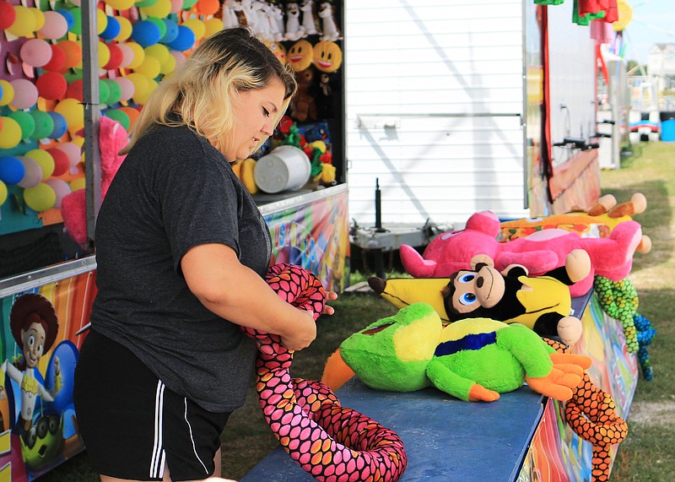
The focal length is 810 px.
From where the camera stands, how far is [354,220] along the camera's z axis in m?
7.88

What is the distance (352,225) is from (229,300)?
636cm

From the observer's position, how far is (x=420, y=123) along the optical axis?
7.69 m

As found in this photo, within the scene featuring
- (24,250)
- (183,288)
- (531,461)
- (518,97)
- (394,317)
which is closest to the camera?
(183,288)

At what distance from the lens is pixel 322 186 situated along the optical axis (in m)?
6.25

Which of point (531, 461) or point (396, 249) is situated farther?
point (396, 249)

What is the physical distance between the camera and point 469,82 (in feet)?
24.6

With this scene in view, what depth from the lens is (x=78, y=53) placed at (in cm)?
403

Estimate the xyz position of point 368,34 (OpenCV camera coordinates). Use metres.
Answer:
(0.29, -1.98, 7.72)

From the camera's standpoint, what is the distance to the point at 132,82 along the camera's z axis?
15.3 feet

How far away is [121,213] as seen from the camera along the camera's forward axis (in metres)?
1.56

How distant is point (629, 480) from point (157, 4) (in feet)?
11.8

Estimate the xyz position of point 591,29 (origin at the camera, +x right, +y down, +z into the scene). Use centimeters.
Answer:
(393, -328, 1249)

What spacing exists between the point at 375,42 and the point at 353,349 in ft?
18.0

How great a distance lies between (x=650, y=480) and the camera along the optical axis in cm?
335

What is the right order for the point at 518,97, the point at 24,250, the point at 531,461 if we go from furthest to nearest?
the point at 518,97
the point at 24,250
the point at 531,461

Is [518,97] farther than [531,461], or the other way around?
[518,97]

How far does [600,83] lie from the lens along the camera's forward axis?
18.4 m

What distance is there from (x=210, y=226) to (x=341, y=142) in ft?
16.7

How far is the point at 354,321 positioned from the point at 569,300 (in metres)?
3.02

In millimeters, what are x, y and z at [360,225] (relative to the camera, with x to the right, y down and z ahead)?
(228, -149, 7910)

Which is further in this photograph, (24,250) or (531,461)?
(24,250)

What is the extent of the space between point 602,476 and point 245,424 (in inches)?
73.2
